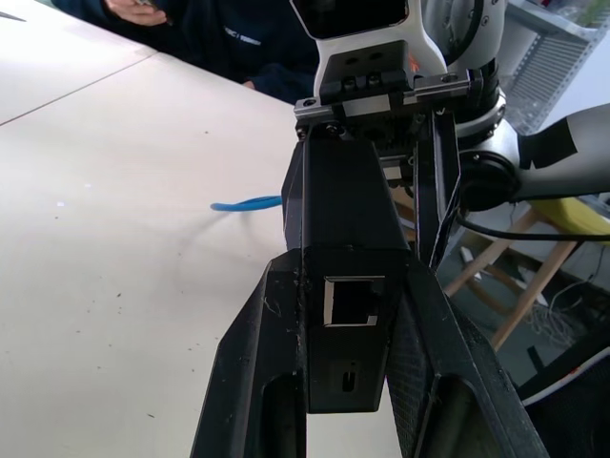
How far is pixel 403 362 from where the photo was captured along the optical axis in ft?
0.242

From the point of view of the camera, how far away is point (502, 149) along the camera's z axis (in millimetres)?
263

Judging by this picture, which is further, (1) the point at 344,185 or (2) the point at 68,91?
(2) the point at 68,91

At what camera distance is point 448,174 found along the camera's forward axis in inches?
4.99

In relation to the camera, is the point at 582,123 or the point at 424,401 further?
the point at 582,123

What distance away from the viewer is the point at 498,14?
0.180 meters

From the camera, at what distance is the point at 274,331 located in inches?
2.56

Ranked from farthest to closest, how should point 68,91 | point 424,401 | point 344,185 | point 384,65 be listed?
point 68,91, point 384,65, point 344,185, point 424,401

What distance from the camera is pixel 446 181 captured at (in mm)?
125

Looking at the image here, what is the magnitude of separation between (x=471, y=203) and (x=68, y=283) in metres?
0.289

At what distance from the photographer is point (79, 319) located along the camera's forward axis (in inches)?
8.71

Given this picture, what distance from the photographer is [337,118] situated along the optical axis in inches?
5.73

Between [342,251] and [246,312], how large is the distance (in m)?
0.022

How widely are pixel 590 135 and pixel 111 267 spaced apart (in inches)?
13.41

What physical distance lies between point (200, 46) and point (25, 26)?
0.308 meters

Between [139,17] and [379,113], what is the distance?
2.256ft

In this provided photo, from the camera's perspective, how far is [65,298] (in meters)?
0.228

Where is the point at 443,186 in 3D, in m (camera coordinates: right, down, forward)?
(0.046, -0.015, 0.125)

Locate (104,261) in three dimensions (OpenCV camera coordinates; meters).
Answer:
(-0.140, 0.022, 0.260)

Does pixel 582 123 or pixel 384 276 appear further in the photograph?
pixel 582 123

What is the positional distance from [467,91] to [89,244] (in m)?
0.258

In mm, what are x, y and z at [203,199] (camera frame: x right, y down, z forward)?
(-97, -29, 360)

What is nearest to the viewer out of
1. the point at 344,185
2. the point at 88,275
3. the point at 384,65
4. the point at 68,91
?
the point at 344,185
